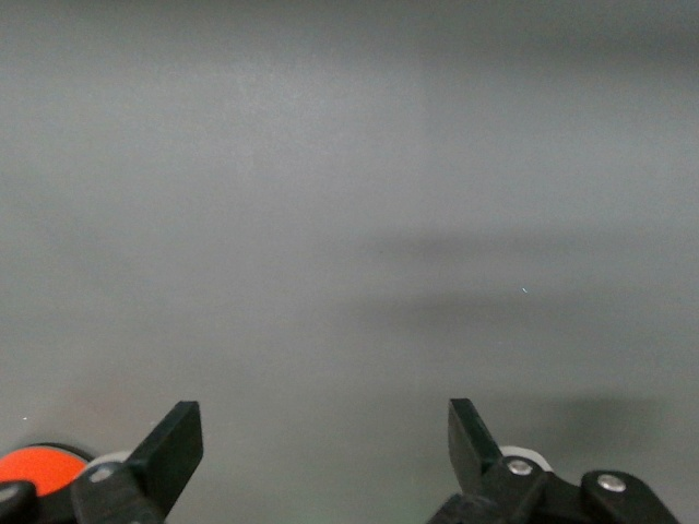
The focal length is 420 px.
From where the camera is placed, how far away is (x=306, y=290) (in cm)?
54.7

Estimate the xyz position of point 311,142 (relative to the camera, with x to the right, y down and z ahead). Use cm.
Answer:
(-4.9, -14.7, 50.1)

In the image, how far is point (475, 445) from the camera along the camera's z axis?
4.65 inches

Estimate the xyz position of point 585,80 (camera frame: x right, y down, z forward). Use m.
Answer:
(0.266, -0.213, 0.478)

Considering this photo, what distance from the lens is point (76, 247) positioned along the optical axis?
539 mm

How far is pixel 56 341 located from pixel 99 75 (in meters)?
0.353

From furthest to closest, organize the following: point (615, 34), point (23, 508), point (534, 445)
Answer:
point (534, 445)
point (615, 34)
point (23, 508)

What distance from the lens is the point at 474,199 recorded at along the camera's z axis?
51.4cm

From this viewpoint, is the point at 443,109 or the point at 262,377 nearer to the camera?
the point at 443,109

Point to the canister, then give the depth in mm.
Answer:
(39, 468), 581 mm

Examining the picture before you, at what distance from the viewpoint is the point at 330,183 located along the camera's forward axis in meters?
0.513

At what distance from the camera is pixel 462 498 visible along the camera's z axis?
0.291ft

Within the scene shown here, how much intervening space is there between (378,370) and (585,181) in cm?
35.2

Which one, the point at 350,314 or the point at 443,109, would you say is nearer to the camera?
the point at 443,109

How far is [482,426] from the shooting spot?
13.2cm

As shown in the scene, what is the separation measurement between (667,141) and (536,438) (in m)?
0.418

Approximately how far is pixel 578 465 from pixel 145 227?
0.678 m

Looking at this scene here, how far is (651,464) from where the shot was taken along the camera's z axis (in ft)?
1.968
